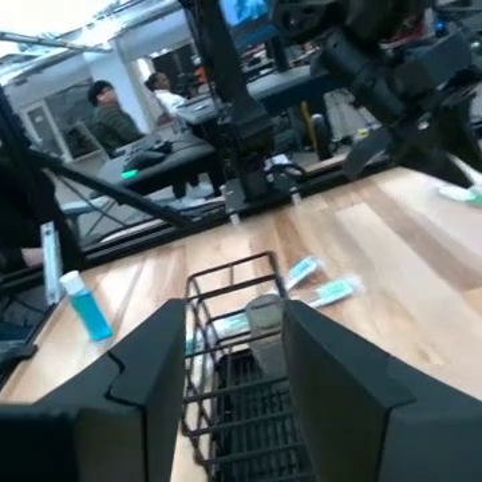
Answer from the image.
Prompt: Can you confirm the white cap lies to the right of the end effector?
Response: No

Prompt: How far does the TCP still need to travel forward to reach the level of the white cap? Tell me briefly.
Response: It's 36.9 centimetres.

